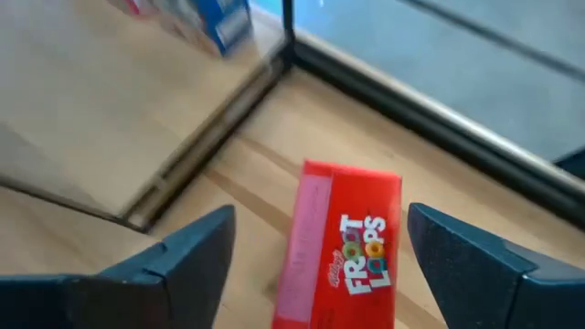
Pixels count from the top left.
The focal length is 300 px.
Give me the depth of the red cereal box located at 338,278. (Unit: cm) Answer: The red cereal box located at 338,278 sits about 10.7 cm away.
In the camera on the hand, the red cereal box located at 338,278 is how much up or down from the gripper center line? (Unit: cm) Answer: Jog 2.0 cm down.
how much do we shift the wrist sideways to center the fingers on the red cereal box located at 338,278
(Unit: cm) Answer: Roughly 0.4 cm right.
